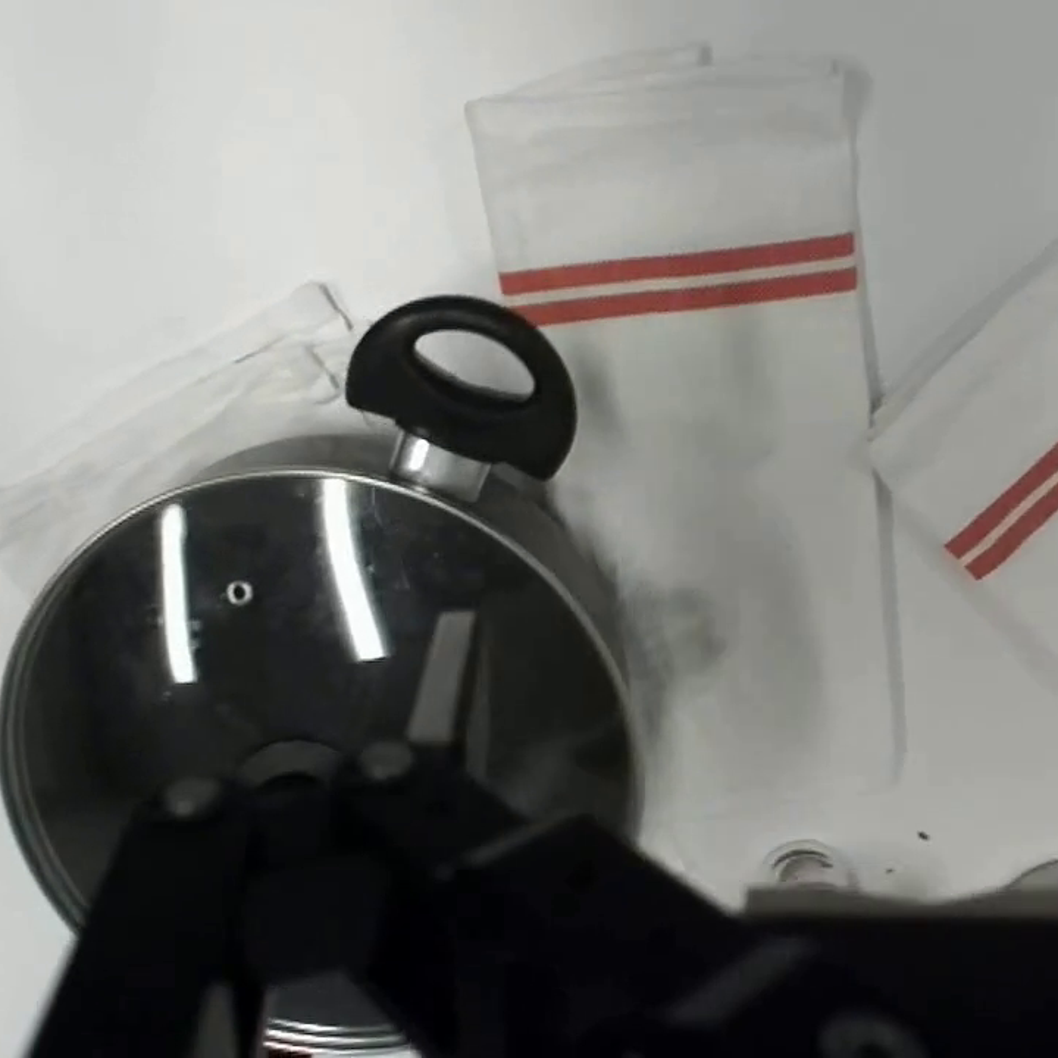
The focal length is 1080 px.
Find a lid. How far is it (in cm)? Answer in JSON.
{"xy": [303, 592], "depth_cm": 38.2}
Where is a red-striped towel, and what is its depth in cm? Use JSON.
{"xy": [669, 156], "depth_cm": 44.5}
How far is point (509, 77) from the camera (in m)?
0.441
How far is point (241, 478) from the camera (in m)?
0.378
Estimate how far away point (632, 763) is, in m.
0.405
